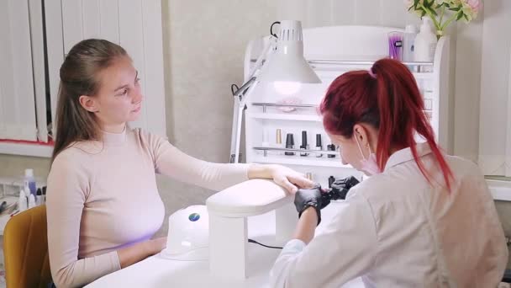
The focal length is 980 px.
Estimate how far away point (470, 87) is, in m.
3.58
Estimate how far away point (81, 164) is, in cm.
306.4
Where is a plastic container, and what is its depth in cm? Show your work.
Location: (424, 43)
Edges: (423, 61), (428, 18)
Size in pixels = sqrt((428 - 423)^2 + (61 - 18)^2) = 43 px
Physical size: about 15.4 cm
Depth = focal length * physical size / size in pixels = 980 * 15.4 / 43 = 351.0 cm
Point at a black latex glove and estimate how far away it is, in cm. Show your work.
Location: (310, 200)
Edges: (294, 198), (329, 202)
Size in pixels = sqrt((329 - 294)^2 + (202 - 198)^2) = 35 px
Physical size: about 10.1 cm
Depth = focal length * physical size / size in pixels = 980 * 10.1 / 35 = 282.8 cm
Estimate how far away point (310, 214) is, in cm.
274.6
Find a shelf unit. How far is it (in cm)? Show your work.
Location: (310, 97)
Edges: (244, 132), (448, 56)
Size in pixels = sqrt((448 - 244)^2 + (132 - 56)^2) = 218 px
Physical size: about 81.9 cm
Depth = focal length * physical size / size in pixels = 980 * 81.9 / 218 = 368.2 cm
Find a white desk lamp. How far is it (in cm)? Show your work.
Location: (273, 71)
Edges: (229, 160), (300, 22)
Size in pixels = sqrt((300 - 229)^2 + (160 - 22)^2) = 155 px
Physical size: about 47.9 cm
Depth = focal length * physical size / size in pixels = 980 * 47.9 / 155 = 302.9 cm
